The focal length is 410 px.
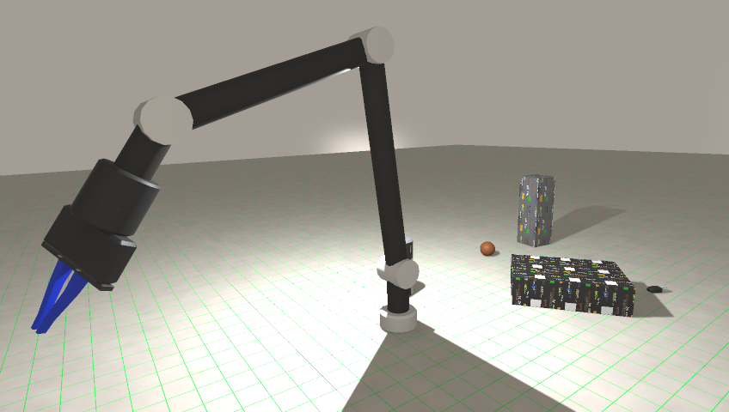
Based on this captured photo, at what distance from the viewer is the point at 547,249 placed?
1.244m

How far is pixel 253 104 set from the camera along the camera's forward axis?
1.777ft

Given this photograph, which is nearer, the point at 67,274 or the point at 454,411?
the point at 67,274

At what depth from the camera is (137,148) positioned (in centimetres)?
46.3

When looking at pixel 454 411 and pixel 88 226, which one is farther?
pixel 454 411

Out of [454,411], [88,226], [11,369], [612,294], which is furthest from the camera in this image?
[612,294]

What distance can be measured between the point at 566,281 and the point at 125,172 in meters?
0.799

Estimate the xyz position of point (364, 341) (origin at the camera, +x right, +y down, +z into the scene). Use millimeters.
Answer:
(1, 246, 742)

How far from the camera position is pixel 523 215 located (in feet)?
4.222

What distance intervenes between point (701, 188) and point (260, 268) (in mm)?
2401

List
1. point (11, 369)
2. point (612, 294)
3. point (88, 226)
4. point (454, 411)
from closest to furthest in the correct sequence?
point (88, 226), point (454, 411), point (11, 369), point (612, 294)

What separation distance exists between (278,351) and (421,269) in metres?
0.498

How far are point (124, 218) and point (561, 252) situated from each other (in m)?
1.142

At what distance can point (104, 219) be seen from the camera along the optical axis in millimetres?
445

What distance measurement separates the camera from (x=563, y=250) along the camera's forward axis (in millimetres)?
1232

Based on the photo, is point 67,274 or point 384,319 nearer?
point 67,274

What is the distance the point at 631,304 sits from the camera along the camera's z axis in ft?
2.632

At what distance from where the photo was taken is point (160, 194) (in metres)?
2.461

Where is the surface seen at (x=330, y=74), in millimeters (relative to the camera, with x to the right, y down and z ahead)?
(-51, -197, 609)

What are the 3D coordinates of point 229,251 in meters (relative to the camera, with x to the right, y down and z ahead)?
(-0.431, 0.144, 1.302)

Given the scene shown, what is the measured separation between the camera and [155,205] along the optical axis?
2.106m

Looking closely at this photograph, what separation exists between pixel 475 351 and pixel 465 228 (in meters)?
0.841

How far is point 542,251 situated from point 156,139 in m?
1.100
